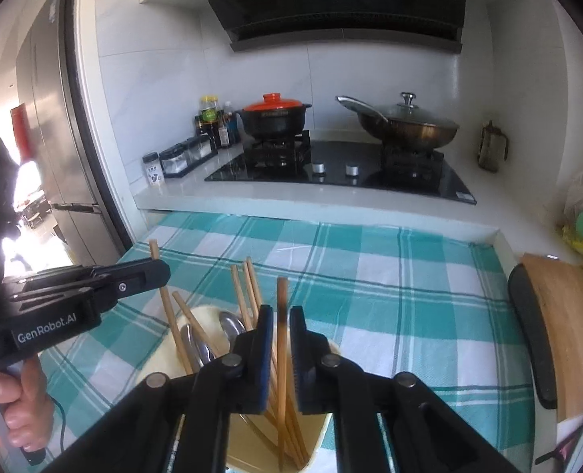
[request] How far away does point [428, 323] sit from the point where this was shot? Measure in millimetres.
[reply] 316 millimetres
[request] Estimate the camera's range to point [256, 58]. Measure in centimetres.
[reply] 85.0 centimetres
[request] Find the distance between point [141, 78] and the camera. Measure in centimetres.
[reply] 60.4 centimetres
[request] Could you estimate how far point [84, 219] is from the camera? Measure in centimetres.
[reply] 81.6 centimetres
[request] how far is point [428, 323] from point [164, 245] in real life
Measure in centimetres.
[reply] 57.4 centimetres
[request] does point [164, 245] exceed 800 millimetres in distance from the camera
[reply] no
